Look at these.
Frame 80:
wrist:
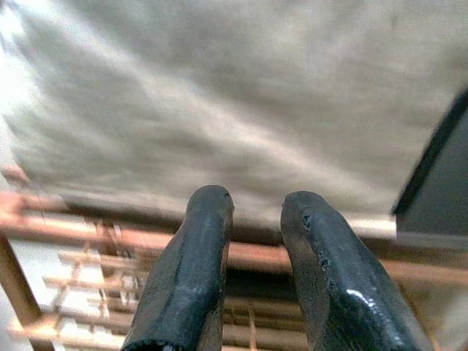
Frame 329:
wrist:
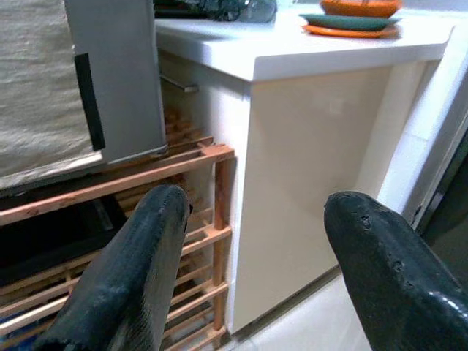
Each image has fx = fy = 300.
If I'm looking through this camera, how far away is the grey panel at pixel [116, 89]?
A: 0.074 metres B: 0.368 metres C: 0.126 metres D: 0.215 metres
B

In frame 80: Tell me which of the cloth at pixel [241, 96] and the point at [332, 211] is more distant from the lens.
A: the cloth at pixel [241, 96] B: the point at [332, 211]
A

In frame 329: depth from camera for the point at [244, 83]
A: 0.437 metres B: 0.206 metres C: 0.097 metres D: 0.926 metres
A

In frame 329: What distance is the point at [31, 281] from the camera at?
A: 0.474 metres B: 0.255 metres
A

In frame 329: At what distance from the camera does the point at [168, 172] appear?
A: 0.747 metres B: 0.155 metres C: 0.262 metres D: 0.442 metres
D

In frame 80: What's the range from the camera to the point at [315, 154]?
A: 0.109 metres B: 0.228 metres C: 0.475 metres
B

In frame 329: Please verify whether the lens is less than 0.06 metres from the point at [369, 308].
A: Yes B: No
B

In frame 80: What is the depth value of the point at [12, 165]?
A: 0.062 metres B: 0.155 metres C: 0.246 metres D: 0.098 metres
C

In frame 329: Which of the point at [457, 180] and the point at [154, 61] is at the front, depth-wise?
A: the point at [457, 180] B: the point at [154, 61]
B

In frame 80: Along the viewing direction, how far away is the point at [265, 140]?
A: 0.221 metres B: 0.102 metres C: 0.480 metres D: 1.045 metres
A

